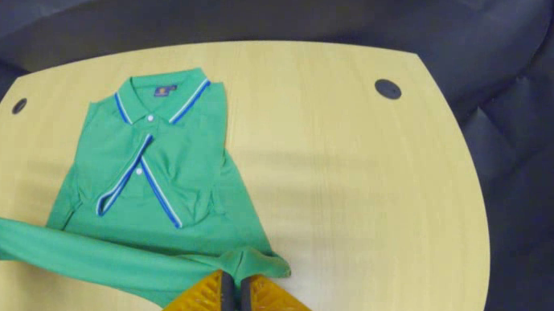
(1) the point at (272, 229) or the point at (334, 75) nearer to camera
Solution: point at (272, 229)
(2) Find the depth of the point at (418, 213). Give it in cm. Leave out the unit.
Solution: 32.6
(3) What's the distance from my viewpoint to the point at (183, 200) in cm? Leave out the unit.
Solution: 30.9
(4) Is the point at (247, 307) set back farther from the camera than the point at (344, 62)?
Solution: No
(5) So how far is the point at (344, 62) from the point at (418, 213) in cm? Leave out the unit.
Solution: 34.8
(6) What depth would a depth sensor at the camera report for the point at (186, 33) in cm? Leave out the unit.
Solution: 46.1
(7) Calculate the distance from the point at (334, 75) to the point at (272, 229). Give it in cm. Leave out the unit.
Solution: 33.3
